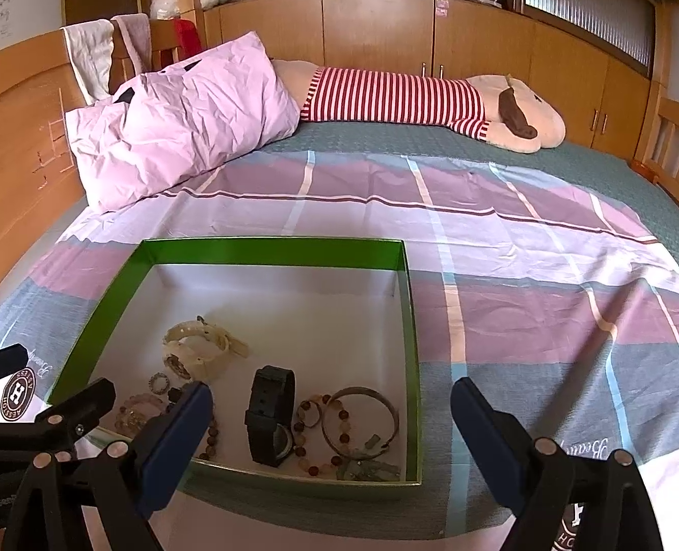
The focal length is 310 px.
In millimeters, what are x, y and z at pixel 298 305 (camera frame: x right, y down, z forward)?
(-42, 30, 317)

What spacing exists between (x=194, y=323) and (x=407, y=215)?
324 mm

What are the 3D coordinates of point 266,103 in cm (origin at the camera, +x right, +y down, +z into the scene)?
(-16.7, -40.3, 63.5)

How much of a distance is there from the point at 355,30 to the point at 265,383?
114.6 cm

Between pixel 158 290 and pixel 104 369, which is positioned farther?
pixel 158 290

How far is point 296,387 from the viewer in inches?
9.80

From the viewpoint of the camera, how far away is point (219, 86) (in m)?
0.583

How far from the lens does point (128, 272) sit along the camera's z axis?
10.59 inches

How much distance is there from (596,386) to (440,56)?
3.627ft

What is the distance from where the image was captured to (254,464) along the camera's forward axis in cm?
19.7

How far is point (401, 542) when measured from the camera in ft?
0.500

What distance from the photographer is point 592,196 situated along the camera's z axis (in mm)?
498

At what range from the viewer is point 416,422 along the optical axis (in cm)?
15.8

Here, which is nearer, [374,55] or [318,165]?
[318,165]

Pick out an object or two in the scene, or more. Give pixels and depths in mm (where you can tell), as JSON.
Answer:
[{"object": "black watch", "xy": [270, 416], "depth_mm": 178}, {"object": "metal bangle", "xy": [360, 418]}, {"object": "amber bead bracelet", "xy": [310, 436]}, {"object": "plaid sheet", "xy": [516, 281], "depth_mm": 340}]

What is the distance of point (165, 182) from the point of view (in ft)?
1.757

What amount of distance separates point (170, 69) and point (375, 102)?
566 mm

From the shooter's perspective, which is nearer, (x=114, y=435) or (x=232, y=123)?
(x=114, y=435)
